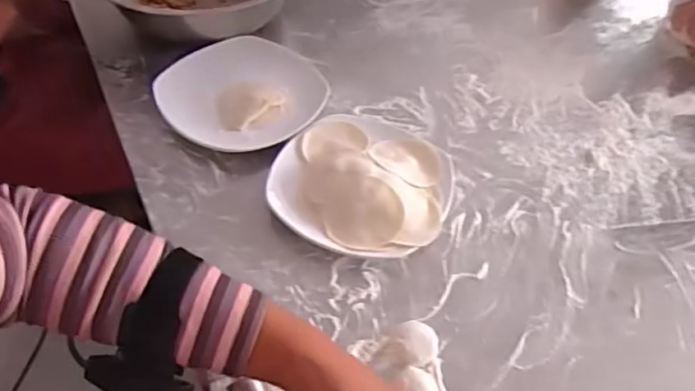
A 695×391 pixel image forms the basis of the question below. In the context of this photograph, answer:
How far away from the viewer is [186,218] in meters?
0.591

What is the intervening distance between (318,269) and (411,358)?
12.2 centimetres

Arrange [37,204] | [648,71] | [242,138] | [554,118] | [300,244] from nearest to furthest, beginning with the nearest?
[37,204] → [300,244] → [242,138] → [554,118] → [648,71]

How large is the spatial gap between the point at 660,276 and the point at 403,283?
0.826 feet

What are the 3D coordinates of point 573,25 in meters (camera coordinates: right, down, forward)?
(0.323, -0.242, 0.852)

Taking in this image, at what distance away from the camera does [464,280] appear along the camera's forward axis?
0.564 meters

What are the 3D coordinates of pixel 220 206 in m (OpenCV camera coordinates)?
(-0.128, 0.011, 0.601)

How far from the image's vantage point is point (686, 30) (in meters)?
0.830

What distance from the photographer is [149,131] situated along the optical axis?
2.197ft

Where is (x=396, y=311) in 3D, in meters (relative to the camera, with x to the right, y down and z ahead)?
(0.044, 0.105, 0.538)

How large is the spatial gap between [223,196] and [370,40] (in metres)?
0.309

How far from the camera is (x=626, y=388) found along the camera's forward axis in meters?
0.503

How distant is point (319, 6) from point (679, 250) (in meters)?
0.553

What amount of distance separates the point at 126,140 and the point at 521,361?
468 mm

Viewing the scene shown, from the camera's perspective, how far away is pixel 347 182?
1.931ft

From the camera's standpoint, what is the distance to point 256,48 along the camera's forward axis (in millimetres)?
737

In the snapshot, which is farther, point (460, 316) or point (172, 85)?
point (172, 85)

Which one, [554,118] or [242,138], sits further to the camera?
[554,118]

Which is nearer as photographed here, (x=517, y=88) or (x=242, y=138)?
(x=242, y=138)

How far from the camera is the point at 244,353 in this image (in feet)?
1.286

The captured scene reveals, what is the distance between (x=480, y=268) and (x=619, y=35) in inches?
18.81

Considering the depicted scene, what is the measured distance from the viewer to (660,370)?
1.693 feet

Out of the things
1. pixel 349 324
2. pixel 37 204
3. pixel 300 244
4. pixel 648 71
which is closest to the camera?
pixel 37 204
